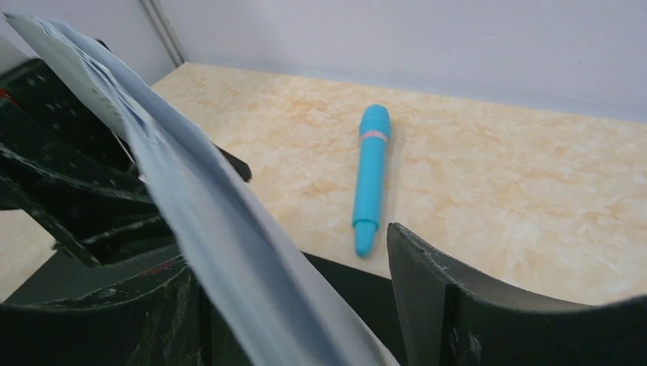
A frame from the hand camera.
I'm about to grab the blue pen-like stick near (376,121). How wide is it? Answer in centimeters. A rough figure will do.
Probably around 3 cm.
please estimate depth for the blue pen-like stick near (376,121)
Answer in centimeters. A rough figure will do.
Depth: 46 cm.
